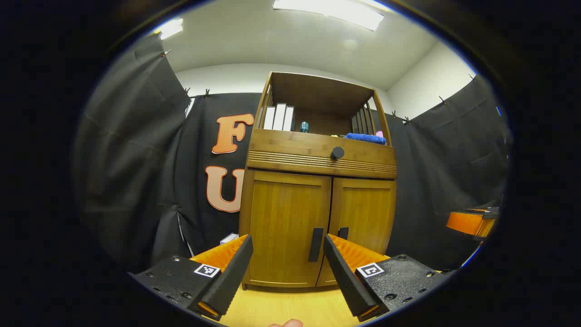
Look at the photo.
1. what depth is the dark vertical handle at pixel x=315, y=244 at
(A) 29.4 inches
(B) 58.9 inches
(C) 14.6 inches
(C) 14.6 inches
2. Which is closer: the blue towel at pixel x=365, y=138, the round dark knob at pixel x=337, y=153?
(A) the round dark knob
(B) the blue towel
(A) the round dark knob
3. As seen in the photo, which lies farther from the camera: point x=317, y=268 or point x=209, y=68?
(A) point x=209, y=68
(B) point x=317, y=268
(A) point x=209, y=68
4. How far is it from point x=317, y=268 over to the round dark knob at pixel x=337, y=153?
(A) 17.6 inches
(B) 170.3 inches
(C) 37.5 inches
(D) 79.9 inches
(A) 17.6 inches
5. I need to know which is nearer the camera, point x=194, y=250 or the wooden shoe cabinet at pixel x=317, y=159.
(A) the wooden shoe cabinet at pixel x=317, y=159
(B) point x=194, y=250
(A) the wooden shoe cabinet at pixel x=317, y=159
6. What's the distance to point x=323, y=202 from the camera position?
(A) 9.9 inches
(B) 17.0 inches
(B) 17.0 inches
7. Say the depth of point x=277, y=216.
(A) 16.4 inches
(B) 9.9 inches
(A) 16.4 inches
